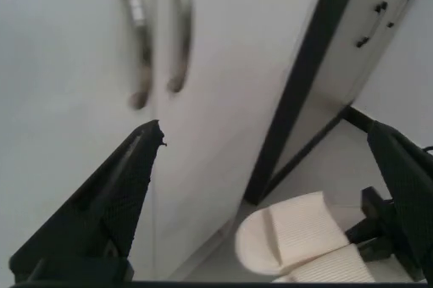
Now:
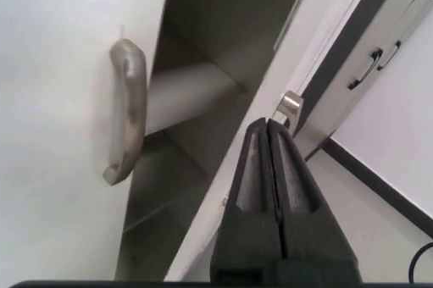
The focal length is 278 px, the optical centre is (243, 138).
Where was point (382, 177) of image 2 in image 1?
[410, 138]
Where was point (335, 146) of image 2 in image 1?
[356, 113]
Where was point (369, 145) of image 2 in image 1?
[392, 107]
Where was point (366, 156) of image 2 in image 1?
[391, 119]
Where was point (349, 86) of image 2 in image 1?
[357, 45]
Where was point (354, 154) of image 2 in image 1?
[378, 119]
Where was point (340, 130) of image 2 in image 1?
[361, 97]
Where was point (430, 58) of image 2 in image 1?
out of view
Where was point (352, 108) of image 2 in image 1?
[369, 71]
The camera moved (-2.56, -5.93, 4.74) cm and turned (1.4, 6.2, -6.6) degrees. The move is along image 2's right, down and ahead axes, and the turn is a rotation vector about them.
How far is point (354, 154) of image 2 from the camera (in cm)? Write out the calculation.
Same point in image 1: (378, 119)
Lens distortion: small
Corrected for the turn = (378, 119) rotated by (-1.4, -6.2, 6.6) degrees = (343, 140)
Disparity in y = 140 - 154 = -14 px
Pixels from centre = 140 - 138 = 2 px
Depth = (focal length · move down - pixels from centre · move ahead) / disparity = (278 · (-5.93) - 2 · 4.74) / (-14) = (-1648.54 - 9.48) / (-14) = -1658.02 / (-14) = 118.4 cm
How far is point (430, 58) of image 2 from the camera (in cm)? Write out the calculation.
Same point in image 1: out of view, so can't triangulate
Depth by eye ≈ 88.2 cm
